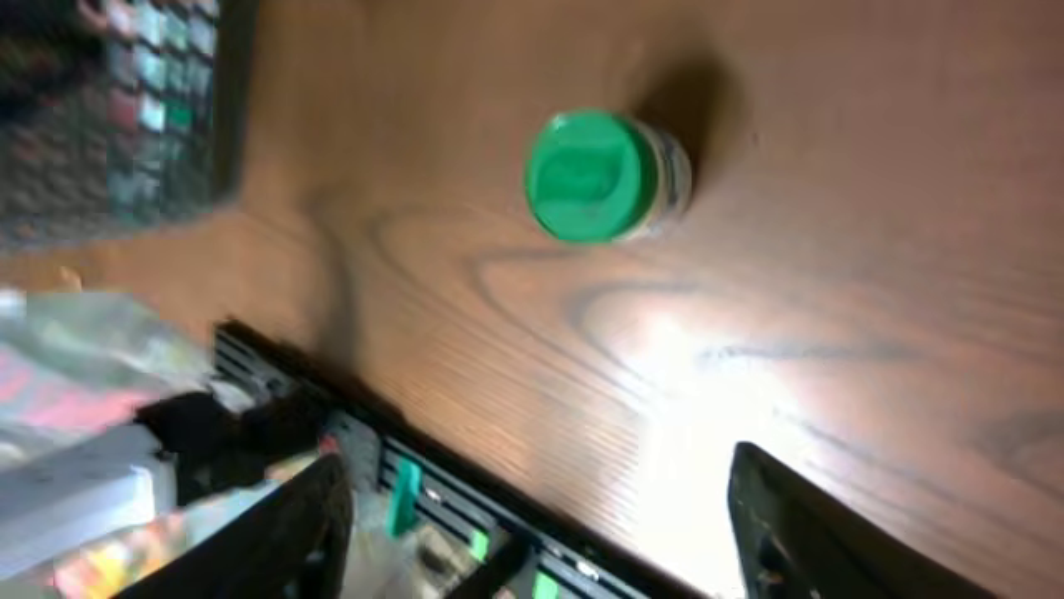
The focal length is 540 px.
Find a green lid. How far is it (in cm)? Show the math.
Pixel: (592, 165)
Endpoints: (526, 177), (657, 177)
Size in the image = 657 − 526 = 131 px
Real size ≈ 6.7 cm
Distance = focal length × real size ÷ size in the image = 540 × 6.7 ÷ 131 = 27.6 cm
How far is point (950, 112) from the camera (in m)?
0.248
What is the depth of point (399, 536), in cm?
48.6
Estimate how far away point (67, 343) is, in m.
0.790
